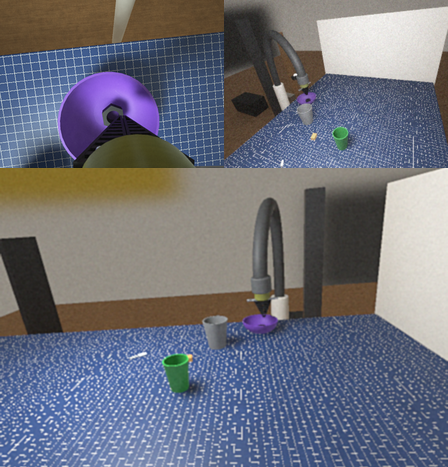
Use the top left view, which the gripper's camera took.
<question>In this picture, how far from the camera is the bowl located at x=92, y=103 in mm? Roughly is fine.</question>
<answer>The bowl located at x=92, y=103 appears at a camera distance of 172 mm.</answer>
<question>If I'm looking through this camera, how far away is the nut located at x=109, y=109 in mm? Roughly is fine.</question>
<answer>The depth of the nut located at x=109, y=109 is 156 mm.</answer>
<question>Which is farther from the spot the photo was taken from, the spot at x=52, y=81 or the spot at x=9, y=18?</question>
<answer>Of the spot at x=52, y=81 and the spot at x=9, y=18, the one sitting further away is the spot at x=9, y=18.</answer>
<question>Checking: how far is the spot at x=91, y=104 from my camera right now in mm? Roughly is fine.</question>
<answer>The spot at x=91, y=104 is at a depth of 172 mm.</answer>
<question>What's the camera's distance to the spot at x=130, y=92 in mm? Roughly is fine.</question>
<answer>Looking through the camera, the spot at x=130, y=92 is about 162 mm away.</answer>
